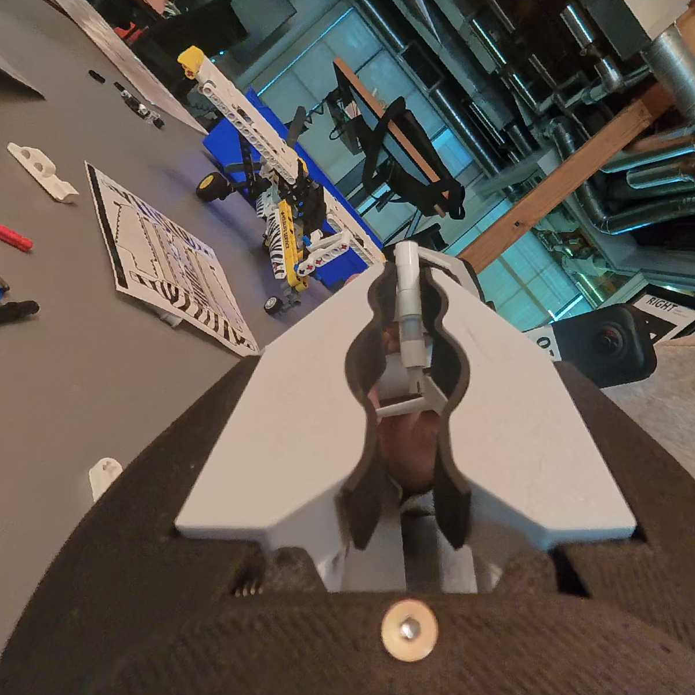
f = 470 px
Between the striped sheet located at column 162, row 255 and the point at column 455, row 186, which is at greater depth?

The point at column 455, row 186.

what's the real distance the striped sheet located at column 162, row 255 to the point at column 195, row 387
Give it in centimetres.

Around 10.7 centimetres.

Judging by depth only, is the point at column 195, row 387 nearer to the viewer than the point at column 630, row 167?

Yes.

